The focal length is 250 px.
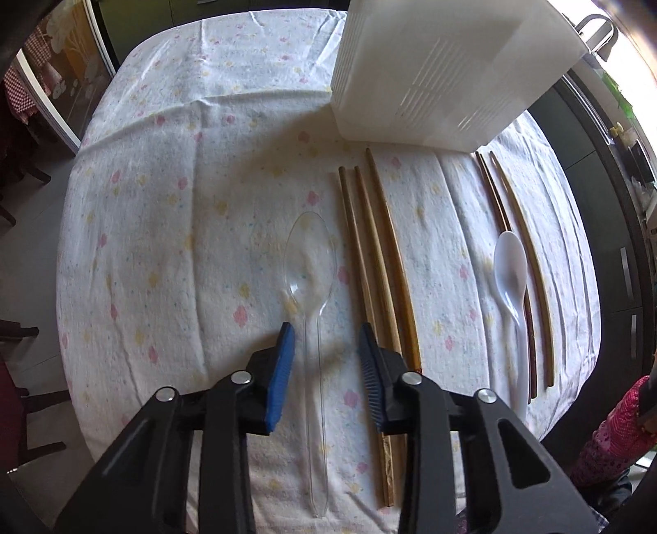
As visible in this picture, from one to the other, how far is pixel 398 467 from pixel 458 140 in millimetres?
239

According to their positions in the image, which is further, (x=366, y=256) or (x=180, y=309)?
(x=366, y=256)

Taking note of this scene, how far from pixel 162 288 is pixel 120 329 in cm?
4.0

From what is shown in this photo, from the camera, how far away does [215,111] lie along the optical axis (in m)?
0.150

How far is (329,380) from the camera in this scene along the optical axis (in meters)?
0.126

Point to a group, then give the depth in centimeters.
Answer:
(384,287), 14.1 centimeters

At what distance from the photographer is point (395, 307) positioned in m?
0.141

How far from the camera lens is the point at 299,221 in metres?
0.142

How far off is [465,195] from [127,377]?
0.265m

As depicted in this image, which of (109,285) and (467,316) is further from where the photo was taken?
(467,316)

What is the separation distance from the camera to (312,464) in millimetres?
113

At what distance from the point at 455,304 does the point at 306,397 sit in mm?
108

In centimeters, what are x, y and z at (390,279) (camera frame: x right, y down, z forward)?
(3.7, 0.6, 14.4)

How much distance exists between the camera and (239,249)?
133 mm

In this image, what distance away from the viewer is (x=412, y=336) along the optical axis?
138mm

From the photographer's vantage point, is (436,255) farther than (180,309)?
Yes

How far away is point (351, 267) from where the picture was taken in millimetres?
142

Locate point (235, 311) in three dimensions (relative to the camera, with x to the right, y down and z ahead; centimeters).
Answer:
(-4.7, 2.2, 12.5)
